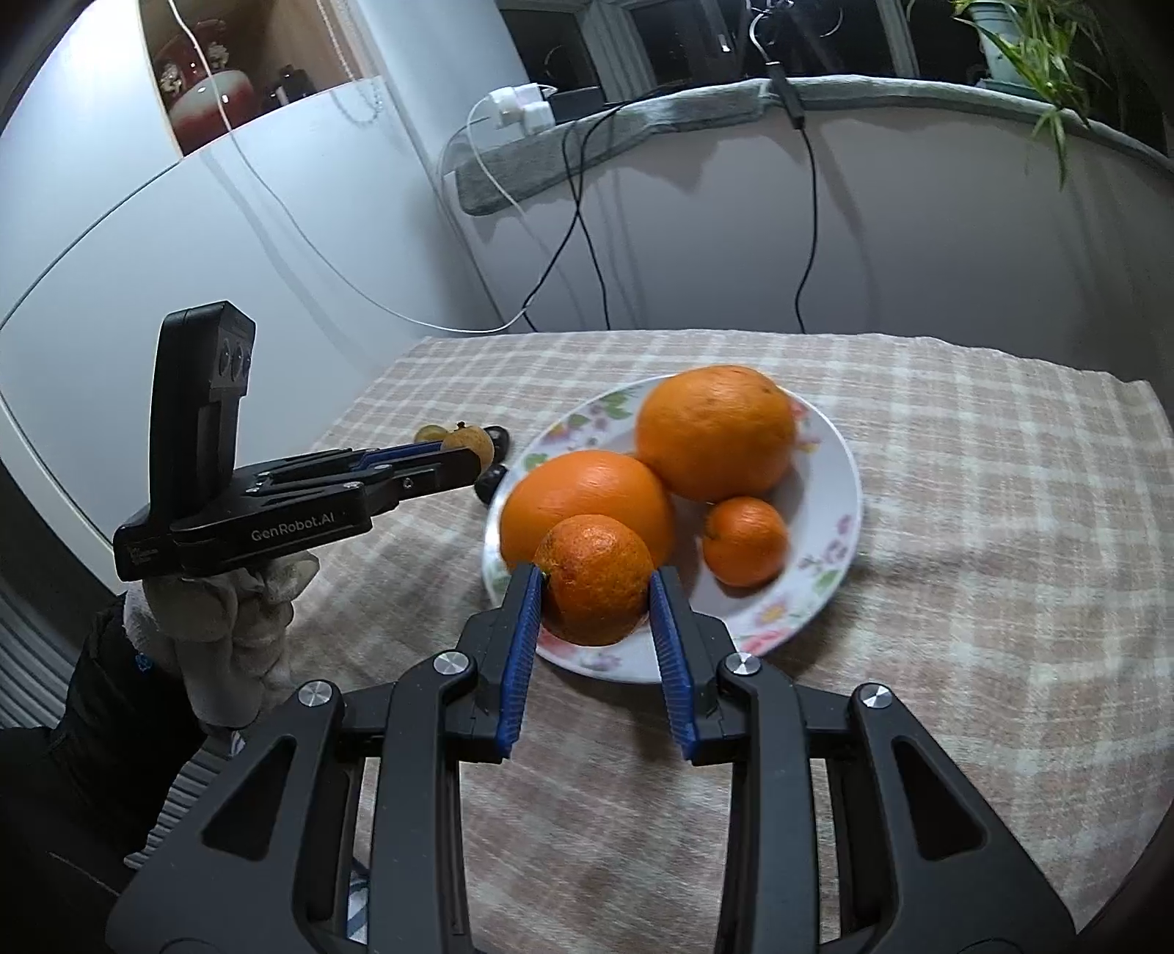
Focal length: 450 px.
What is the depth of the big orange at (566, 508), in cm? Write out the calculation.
Actual span ≈ 6.8 cm
Edges: (502, 509), (672, 507)
Span in pixels = sqrt((672 - 502)^2 + (509 - 507)^2) = 170 px
Distance from the camera = focal length * actual span / span in pixels = 450 * 6.8 / 170 = 18.0 cm
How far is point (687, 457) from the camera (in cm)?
17.9
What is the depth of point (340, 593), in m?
0.27
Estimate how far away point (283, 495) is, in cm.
14.3
